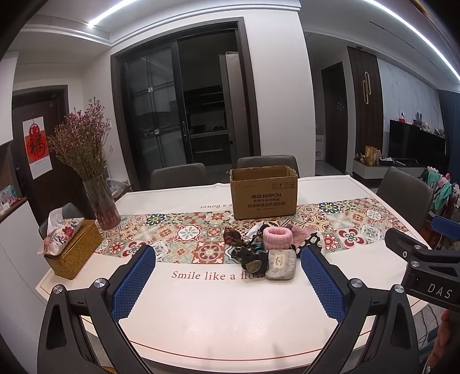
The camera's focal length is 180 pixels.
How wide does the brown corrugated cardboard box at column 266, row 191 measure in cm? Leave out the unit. 22.7
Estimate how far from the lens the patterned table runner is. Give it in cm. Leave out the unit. 58.2
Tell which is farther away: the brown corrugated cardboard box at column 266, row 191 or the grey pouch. brown corrugated cardboard box
